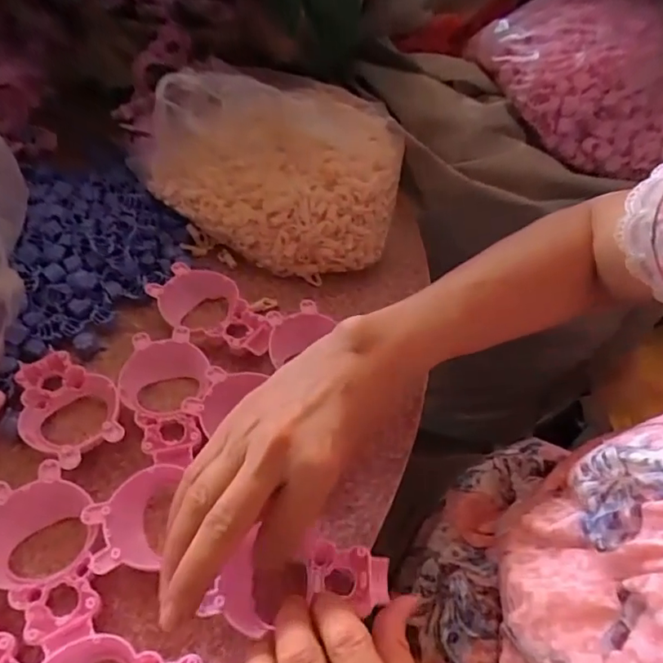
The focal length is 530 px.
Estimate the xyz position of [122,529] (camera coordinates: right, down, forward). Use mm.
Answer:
(-121, 115, 307)

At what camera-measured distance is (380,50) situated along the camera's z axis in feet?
2.174

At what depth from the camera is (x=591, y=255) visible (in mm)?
355

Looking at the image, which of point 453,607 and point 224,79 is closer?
point 453,607

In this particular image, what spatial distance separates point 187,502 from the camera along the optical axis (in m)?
0.250

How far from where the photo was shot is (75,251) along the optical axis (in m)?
0.437

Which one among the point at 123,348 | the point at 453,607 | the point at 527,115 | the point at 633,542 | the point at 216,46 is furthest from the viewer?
the point at 216,46

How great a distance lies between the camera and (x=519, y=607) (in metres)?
0.272

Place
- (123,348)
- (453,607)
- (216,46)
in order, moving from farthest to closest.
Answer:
(216,46) → (123,348) → (453,607)

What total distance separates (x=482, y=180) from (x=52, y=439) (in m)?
0.451

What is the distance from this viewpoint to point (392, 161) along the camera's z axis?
46.6 centimetres

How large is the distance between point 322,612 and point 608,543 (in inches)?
5.44

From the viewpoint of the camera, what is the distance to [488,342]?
0.358 meters

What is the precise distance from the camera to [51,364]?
37.6cm

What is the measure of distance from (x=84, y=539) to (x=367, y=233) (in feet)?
1.006

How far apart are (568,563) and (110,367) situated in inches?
13.09

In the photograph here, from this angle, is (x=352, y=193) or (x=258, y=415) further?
(x=352, y=193)

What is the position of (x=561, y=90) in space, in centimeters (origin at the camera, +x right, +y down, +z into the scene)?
(22.4, -23.5, 51.3)

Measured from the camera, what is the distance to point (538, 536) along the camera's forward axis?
0.306 metres

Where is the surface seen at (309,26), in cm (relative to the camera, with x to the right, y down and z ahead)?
(-2.7, -36.0, 62.2)

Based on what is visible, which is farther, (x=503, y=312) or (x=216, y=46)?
(x=216, y=46)

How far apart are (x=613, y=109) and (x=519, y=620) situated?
1.550 ft

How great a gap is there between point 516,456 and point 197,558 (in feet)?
0.901
